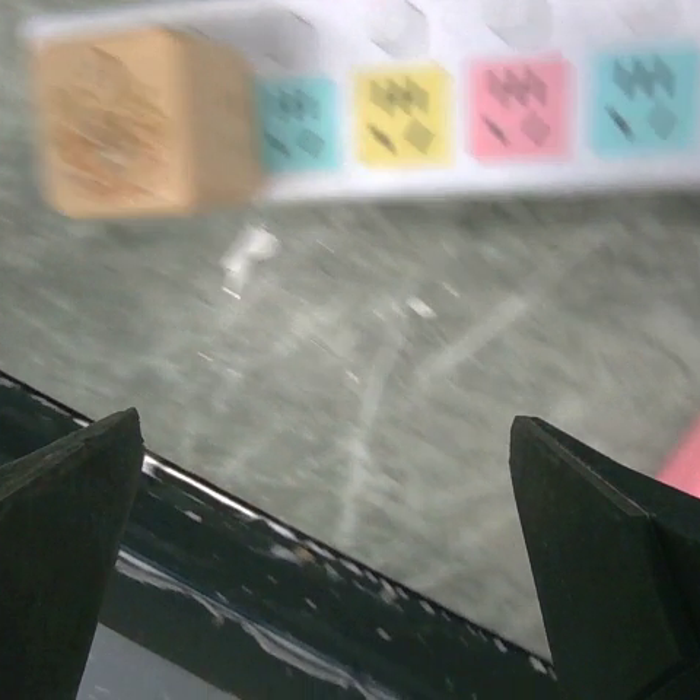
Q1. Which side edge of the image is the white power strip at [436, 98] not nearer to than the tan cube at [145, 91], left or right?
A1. left

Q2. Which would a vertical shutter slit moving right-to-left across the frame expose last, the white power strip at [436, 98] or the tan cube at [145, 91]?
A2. the tan cube

